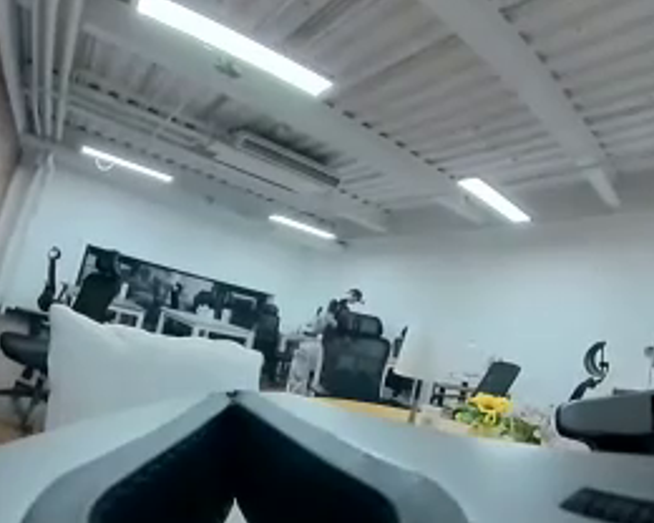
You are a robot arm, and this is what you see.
The distance between the lens and the spot at pixel <579, 295> is 401 centimeters.
Between the spot at pixel <489, 149> and the spot at pixel <383, 212>, the more distant from the lens is the spot at pixel <383, 212>.
By my estimate, the spot at pixel <18, 262> is 356 centimeters from the camera.
By my estimate, the spot at pixel <96, 242> is 396 centimeters from the camera.
The distance from the camera to the spot at pixel <16, 139> is 347 centimeters.
The camera depth at the spot at pixel <539, 189> is 449 centimeters.
